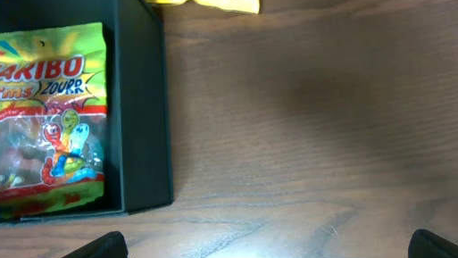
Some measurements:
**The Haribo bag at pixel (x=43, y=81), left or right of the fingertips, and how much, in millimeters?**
207 millimeters to the left

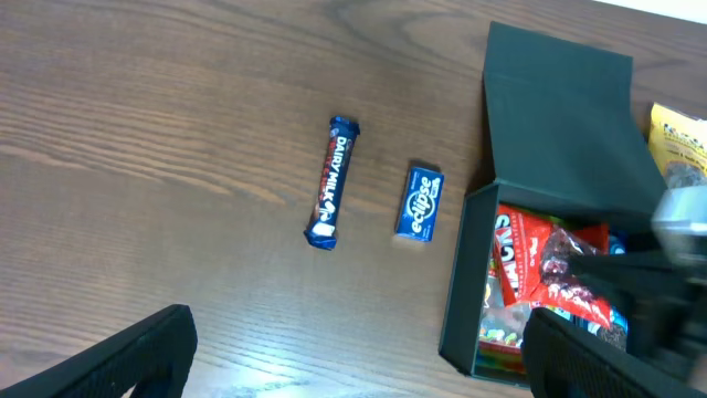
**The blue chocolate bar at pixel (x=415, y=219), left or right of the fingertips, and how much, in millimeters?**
65 millimeters to the right

